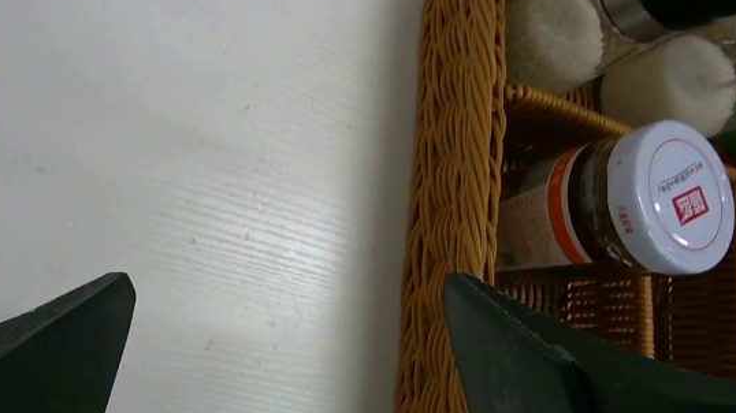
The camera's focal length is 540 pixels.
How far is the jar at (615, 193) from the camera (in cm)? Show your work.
Real span ≈ 5.0 cm
Edges: (615, 138), (615, 264)
Span in the image = 264 − 138 = 126 px
Distance = focal length × real span / span in the image = 540 × 5.0 / 126 = 21.4 cm
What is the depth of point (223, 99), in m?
0.248
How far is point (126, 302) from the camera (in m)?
0.148
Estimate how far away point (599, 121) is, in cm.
25.6
